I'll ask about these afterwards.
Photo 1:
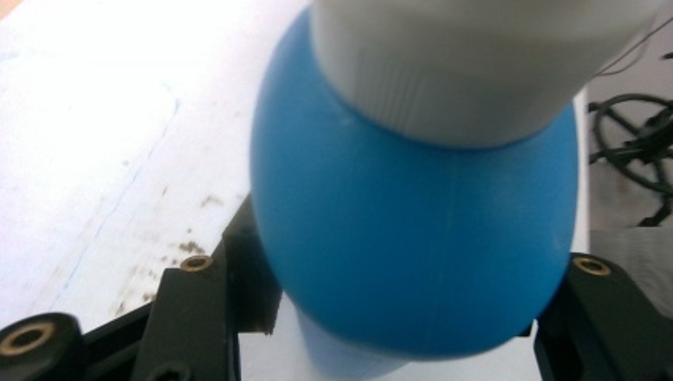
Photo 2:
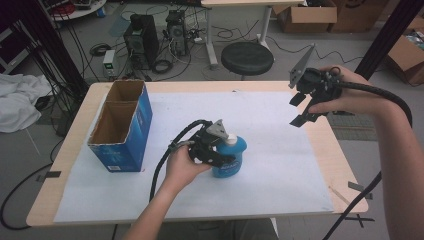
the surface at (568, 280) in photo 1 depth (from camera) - 7 centimetres.
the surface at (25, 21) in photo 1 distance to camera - 30 centimetres.
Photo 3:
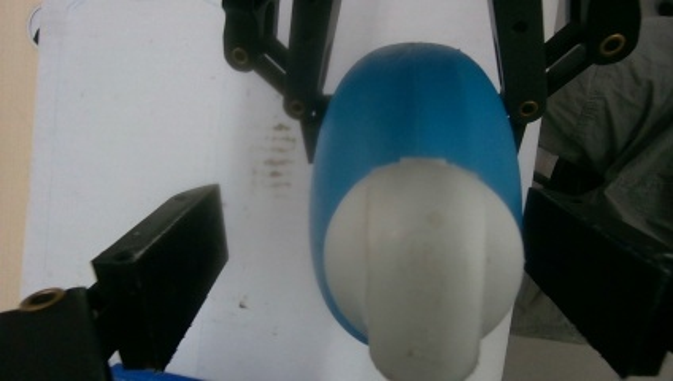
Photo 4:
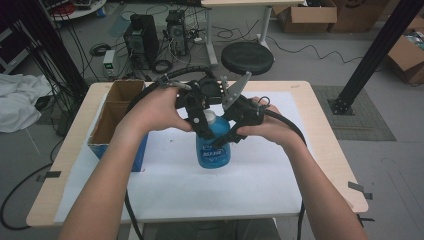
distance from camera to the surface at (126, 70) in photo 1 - 28 centimetres.
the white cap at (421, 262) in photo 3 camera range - 6 centimetres.
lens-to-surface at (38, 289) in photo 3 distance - 36 centimetres.
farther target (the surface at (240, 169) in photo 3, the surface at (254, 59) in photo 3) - The surface at (240, 169) in photo 3.
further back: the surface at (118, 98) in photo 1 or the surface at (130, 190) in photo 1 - The surface at (118, 98) in photo 1.
